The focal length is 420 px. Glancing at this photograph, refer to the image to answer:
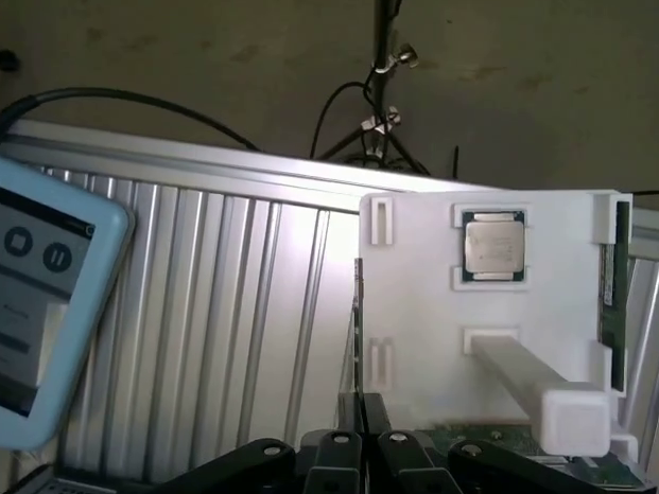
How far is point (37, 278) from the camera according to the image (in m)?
0.328

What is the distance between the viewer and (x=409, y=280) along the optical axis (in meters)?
0.326

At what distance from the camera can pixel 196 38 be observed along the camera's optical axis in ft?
3.973

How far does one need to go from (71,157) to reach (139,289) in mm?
127

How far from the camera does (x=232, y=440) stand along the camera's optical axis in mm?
351

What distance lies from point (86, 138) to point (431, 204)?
0.293m

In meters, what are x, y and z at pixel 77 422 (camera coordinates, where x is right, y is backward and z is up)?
(-0.220, -0.360, -0.154)

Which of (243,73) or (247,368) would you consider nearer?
(247,368)

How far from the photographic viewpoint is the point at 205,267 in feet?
1.139

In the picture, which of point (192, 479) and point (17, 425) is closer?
point (192, 479)

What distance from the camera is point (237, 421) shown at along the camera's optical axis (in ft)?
1.148

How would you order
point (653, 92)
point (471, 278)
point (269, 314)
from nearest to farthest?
point (471, 278), point (269, 314), point (653, 92)

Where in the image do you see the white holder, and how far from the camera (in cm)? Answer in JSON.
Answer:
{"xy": [417, 309], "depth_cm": 32.6}

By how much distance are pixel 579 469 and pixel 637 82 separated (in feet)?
4.088

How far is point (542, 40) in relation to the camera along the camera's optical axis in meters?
1.143

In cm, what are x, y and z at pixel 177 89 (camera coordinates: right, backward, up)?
(-44.2, -121.4, 46.0)

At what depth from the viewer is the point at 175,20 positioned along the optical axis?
1.216 metres

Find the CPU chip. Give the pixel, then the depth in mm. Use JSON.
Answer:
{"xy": [492, 246], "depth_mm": 307}

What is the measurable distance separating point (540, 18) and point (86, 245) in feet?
4.239

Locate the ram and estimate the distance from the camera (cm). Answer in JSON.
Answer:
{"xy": [613, 293], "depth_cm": 29.6}
